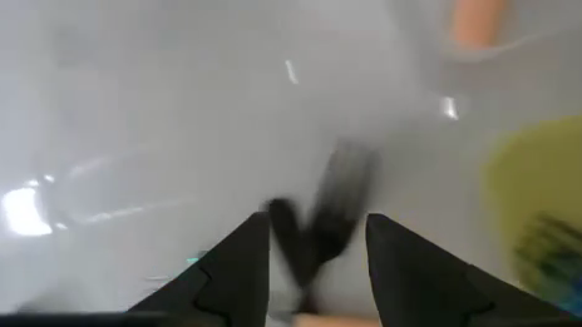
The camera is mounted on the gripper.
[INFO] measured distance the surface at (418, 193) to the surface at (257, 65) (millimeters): 111
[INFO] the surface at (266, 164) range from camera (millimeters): 229
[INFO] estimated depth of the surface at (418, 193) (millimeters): 208
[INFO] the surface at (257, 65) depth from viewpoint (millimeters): 228
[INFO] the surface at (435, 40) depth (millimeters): 201
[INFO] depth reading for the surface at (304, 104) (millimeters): 221
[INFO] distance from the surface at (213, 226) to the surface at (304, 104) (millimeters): 89
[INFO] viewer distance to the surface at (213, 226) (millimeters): 240
